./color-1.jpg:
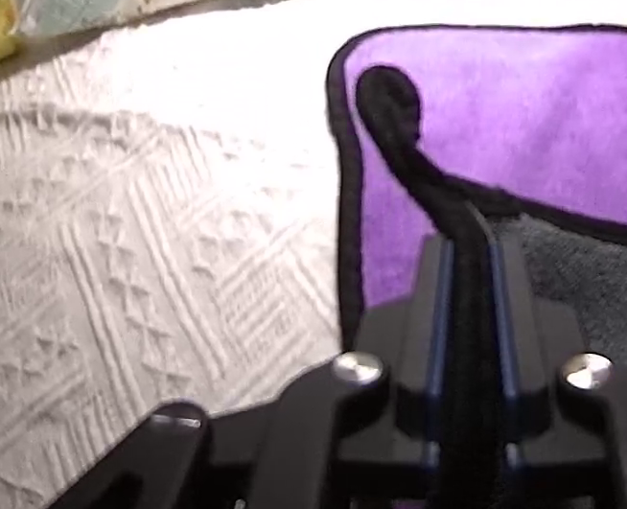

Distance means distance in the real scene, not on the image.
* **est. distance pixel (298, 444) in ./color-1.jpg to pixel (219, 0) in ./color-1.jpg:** 11.4 inches
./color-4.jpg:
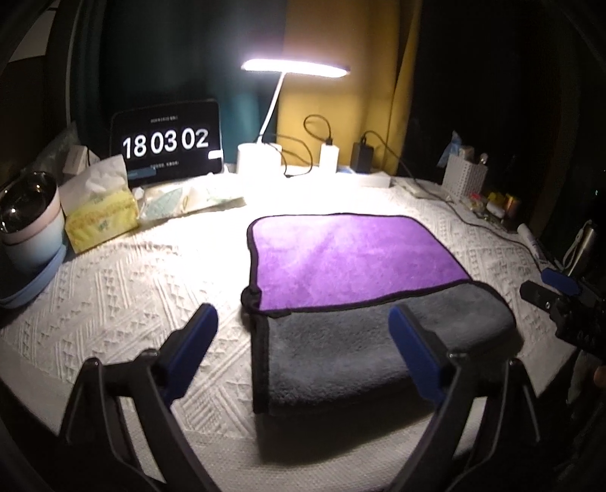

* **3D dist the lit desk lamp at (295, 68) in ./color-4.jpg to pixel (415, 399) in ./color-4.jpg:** 16.1 inches
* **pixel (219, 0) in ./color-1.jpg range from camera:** 12.0 inches
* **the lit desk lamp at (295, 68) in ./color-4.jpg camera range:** 10.3 inches
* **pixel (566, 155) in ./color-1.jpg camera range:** 9.1 inches
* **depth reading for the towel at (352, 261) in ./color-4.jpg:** 11.0 inches
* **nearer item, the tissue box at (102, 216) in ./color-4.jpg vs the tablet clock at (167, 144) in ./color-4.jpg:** the tissue box
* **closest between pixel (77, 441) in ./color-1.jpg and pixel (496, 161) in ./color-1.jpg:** pixel (77, 441) in ./color-1.jpg
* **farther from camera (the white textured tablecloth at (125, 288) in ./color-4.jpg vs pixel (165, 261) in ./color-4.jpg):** pixel (165, 261) in ./color-4.jpg
